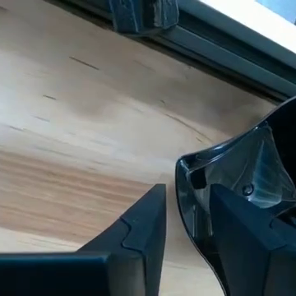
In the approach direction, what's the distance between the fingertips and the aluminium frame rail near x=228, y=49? About 0.030 meters along the axis.
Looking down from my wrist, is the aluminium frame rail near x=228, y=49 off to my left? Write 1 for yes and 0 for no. 0
